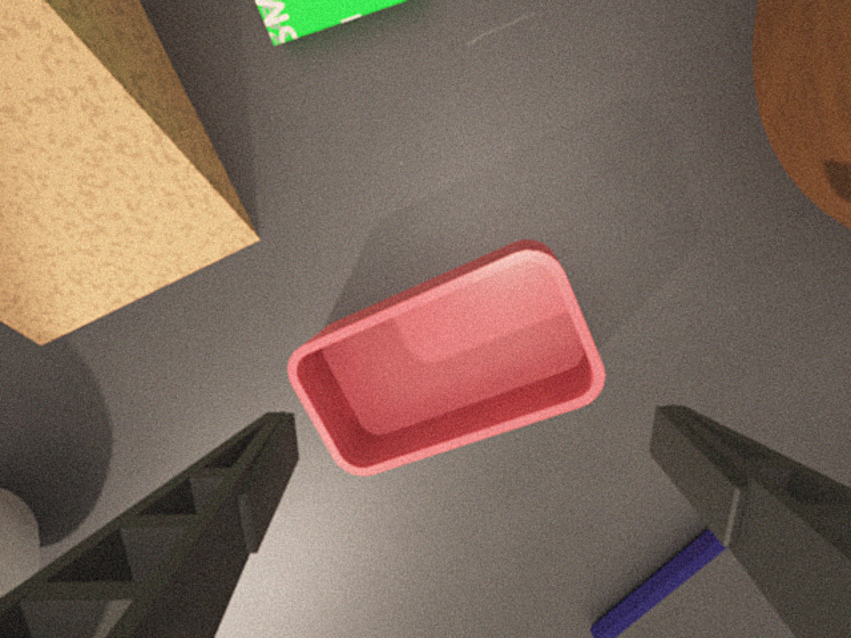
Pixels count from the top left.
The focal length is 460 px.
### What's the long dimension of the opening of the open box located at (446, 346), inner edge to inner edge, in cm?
Approximately 8.6 cm.

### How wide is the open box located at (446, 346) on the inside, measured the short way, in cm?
Approximately 4.4 cm.

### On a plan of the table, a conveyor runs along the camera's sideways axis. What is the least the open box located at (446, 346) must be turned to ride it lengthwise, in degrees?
Approximately 26 degrees.

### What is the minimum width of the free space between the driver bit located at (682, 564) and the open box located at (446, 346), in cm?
Approximately 7.3 cm.

